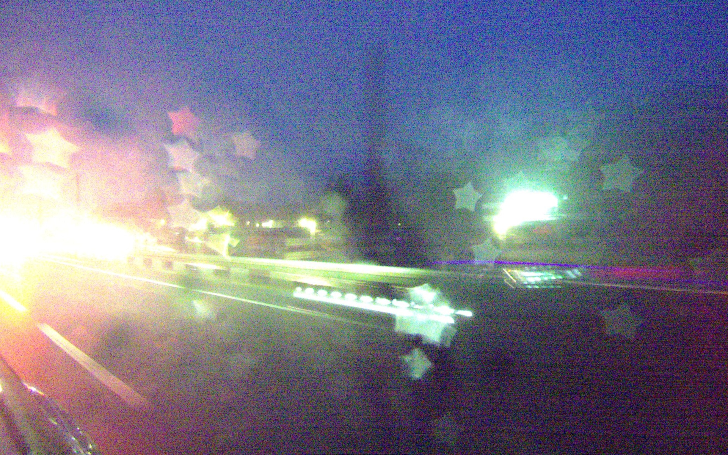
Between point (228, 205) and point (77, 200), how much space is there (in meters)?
19.9

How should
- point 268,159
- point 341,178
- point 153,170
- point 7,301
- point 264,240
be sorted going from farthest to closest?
point 264,240 → point 341,178 → point 7,301 → point 153,170 → point 268,159

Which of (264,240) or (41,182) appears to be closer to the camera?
(41,182)

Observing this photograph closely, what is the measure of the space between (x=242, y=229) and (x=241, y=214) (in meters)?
3.18

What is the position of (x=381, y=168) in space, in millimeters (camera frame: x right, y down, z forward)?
(863, -2148, 14364)

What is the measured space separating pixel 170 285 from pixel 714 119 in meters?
23.8

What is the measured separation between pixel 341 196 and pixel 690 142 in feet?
120

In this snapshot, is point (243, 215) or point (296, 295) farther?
point (243, 215)

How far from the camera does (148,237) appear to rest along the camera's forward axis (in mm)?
68326

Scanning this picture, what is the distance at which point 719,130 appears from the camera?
1741 centimetres

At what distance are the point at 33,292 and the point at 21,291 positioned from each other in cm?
55

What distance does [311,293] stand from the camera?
25.5m

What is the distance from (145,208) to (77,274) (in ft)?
199

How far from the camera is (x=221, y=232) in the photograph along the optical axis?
4695 centimetres

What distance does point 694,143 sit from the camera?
1823 cm

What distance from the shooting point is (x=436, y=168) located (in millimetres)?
41174

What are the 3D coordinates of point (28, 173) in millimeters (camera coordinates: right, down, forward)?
(-2943, -454, 3372)

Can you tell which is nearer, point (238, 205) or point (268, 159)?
point (268, 159)

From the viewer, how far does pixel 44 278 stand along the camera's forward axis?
1358 centimetres

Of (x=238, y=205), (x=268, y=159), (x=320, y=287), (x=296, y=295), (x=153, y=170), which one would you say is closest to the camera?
(x=268, y=159)

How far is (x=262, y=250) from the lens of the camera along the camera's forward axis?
221 ft

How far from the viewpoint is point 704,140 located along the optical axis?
725 inches

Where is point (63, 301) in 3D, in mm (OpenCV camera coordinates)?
(-6696, 1662, 8578)
